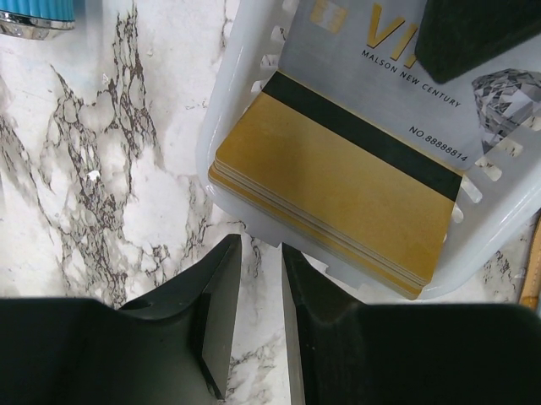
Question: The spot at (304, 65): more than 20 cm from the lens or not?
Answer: no

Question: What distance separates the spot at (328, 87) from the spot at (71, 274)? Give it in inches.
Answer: 8.3 in

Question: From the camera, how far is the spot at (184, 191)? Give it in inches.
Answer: 7.0 in

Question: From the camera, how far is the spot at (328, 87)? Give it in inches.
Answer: 5.0 in

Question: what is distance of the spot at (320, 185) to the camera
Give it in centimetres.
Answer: 11.5 cm

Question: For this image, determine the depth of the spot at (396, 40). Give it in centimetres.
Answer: 11.4 cm

